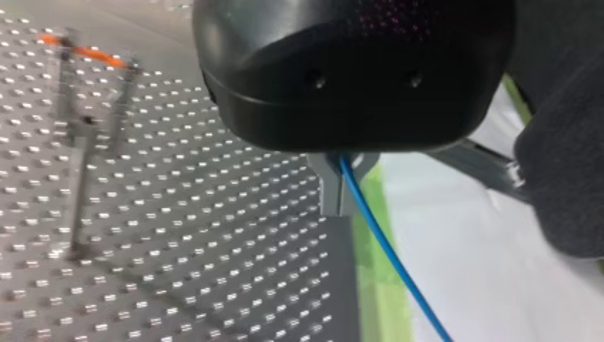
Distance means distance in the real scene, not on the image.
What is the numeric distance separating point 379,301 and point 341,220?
0.085 m

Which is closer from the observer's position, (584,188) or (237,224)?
(237,224)

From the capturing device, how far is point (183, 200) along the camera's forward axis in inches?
13.91

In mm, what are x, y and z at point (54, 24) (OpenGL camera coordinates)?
(-237, 150, -407)

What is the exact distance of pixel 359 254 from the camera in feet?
1.337

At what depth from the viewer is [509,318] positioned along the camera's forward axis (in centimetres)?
45.2

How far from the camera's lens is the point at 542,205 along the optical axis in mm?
611

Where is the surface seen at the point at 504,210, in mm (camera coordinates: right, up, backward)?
(268, -35, -588)

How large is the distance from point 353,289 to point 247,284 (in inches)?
3.89

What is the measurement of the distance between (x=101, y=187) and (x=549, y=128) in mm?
638

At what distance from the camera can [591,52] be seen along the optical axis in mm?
803

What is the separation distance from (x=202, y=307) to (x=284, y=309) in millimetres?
63

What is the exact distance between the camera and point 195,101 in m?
0.434

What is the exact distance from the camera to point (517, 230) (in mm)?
572

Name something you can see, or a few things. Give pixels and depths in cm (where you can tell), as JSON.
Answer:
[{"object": "green tape", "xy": [366, 284], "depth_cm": 38.8}, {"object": "fork clip", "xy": [86, 57]}]

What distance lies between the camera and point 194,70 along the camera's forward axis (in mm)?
462

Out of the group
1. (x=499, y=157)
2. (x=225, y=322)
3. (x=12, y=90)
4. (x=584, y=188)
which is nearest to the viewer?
(x=225, y=322)

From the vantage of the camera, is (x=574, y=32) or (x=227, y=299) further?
(x=574, y=32)
